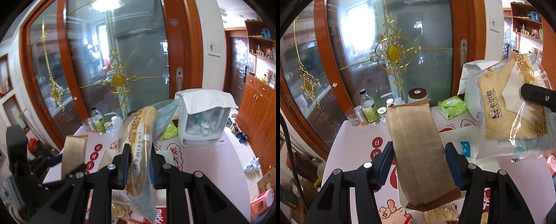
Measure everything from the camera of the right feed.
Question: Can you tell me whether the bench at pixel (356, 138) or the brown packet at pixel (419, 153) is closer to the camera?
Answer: the brown packet

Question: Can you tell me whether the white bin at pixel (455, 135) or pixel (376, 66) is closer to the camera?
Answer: the white bin at pixel (455, 135)

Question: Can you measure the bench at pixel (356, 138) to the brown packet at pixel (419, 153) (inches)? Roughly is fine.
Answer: around 21 in

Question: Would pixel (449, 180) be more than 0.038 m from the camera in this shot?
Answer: yes

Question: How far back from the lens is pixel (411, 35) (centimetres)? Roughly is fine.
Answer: around 42 cm

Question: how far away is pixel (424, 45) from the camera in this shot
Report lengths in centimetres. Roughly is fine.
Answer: around 46 cm

